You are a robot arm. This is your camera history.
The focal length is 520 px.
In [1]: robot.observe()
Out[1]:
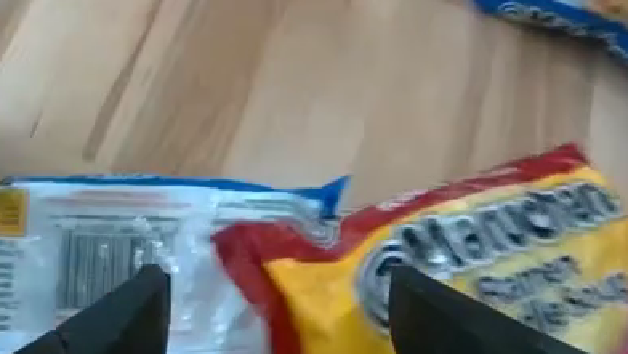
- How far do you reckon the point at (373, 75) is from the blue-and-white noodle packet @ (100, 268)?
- ~12.8 centimeters
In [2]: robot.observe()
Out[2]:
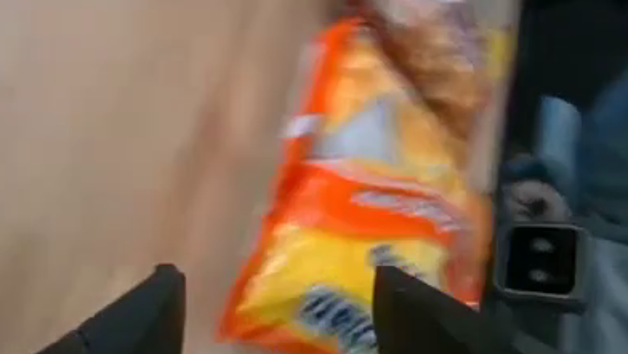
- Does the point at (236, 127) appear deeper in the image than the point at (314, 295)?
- yes
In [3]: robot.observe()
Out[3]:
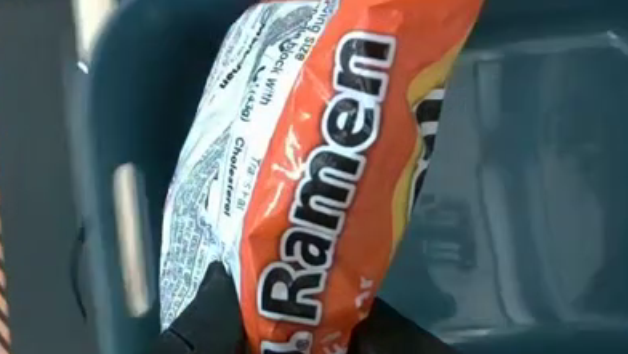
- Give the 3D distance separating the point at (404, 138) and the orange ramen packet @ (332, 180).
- Close to 1.1 centimeters.
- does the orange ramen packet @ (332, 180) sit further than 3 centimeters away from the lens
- yes
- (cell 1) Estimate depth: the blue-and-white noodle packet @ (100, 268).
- The camera is 13.0 centimeters from the blue-and-white noodle packet @ (100, 268).
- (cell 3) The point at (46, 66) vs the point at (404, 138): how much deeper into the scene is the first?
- 100.6 centimeters behind.
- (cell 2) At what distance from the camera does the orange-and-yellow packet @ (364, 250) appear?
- The depth is 16.4 centimeters.
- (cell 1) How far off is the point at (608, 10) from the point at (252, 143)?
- Roughly 14.3 centimeters.
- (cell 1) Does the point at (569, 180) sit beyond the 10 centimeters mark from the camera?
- yes
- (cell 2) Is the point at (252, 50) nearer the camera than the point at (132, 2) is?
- no
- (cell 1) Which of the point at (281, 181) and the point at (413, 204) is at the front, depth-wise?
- The point at (413, 204) is the nearer one.
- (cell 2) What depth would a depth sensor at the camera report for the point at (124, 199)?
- I'd estimate 14.3 centimeters.
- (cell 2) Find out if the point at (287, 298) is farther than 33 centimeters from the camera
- no
